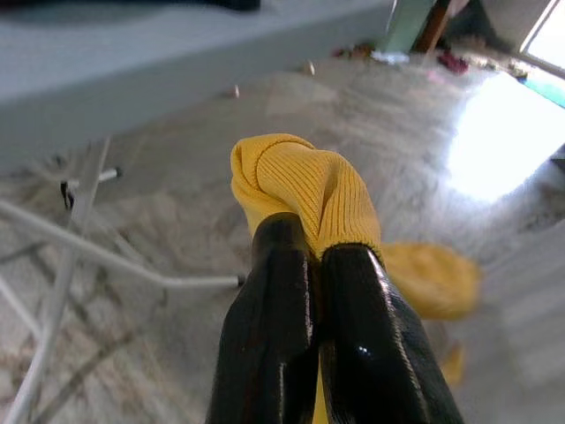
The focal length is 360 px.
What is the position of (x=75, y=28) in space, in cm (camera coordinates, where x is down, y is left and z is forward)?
(-12.2, 14.1, 23.7)

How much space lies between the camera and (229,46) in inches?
10.38

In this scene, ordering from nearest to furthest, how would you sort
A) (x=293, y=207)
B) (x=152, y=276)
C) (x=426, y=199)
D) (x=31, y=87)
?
(x=293, y=207) → (x=31, y=87) → (x=152, y=276) → (x=426, y=199)

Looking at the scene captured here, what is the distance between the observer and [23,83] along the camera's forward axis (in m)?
0.19

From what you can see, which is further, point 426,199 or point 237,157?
point 426,199

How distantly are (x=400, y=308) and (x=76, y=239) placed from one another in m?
0.55

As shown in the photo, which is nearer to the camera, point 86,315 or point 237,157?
point 237,157

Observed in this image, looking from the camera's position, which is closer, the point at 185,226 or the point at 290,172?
the point at 290,172

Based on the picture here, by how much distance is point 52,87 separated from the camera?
0.627 feet

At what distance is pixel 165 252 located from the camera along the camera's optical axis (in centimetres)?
97.1

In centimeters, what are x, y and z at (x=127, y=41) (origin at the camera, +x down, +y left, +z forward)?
(-11.4, 10.7, 23.8)

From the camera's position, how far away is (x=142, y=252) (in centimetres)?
96.0

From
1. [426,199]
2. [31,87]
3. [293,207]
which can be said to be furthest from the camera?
[426,199]

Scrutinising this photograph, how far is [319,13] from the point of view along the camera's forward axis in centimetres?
34.4

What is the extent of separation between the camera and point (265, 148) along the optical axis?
0.376 ft

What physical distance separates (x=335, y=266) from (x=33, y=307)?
3.226 ft

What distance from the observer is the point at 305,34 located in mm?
327

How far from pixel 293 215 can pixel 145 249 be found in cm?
96.0

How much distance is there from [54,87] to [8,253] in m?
0.92

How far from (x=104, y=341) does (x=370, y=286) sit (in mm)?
900

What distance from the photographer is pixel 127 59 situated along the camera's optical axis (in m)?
0.22

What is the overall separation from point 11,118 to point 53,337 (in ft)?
1.99

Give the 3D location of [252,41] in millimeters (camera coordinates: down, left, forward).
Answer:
(-133, 27, 279)
